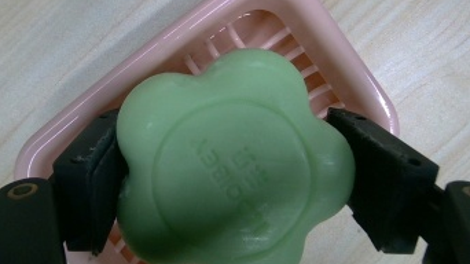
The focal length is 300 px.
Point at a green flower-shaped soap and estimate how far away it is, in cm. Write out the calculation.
Position in the image: (241, 165)
Edge pixels: (128, 163), (352, 159)
Span in pixels = sqrt((352 - 128)^2 + (163 - 159)^2) = 224 px
Actual span ≈ 5.8 cm
Distance from the camera = focal length * actual span / span in pixels = 300 * 5.8 / 224 = 7.8 cm
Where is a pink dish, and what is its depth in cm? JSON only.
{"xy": [263, 13], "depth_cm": 11.7}
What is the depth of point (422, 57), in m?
0.134
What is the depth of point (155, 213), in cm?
7.4
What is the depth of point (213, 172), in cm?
7.2
